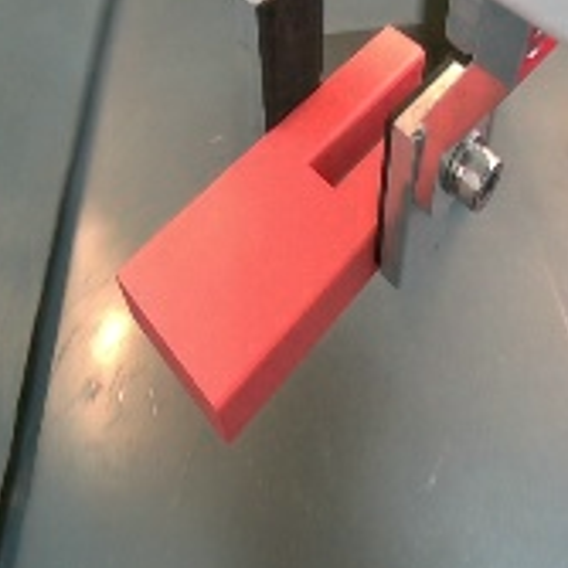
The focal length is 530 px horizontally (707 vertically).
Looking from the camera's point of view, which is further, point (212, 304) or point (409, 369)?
point (409, 369)

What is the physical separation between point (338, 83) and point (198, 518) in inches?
5.39

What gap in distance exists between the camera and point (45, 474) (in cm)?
22.9

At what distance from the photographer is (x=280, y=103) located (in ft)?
0.513

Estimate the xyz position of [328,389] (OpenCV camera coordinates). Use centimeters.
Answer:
(2.0, 3.5, 23.6)

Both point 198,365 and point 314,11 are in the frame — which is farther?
point 314,11

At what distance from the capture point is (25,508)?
0.223m

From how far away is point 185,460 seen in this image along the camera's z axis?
0.226m

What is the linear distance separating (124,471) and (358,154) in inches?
5.58

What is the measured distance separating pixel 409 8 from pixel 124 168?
0.710 feet

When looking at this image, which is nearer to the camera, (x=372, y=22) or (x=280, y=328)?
(x=280, y=328)

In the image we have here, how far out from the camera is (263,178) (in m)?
0.145

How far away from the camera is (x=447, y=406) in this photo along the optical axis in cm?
22.6

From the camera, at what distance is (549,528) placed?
0.197 metres

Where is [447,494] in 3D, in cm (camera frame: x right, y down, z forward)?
(6.6, 6.4, 20.8)

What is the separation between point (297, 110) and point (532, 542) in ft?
0.493

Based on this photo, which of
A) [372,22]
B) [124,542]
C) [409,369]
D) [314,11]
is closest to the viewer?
[314,11]

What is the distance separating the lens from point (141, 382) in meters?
0.247

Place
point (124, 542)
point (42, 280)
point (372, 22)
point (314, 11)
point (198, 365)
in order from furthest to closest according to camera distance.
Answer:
point (372, 22) > point (42, 280) > point (124, 542) > point (314, 11) > point (198, 365)

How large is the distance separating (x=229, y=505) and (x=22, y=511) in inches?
3.35

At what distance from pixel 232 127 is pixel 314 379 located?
0.471 ft

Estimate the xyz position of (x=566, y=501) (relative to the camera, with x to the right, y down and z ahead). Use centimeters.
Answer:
(11.2, 6.5, 20.2)

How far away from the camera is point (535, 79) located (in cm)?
32.7
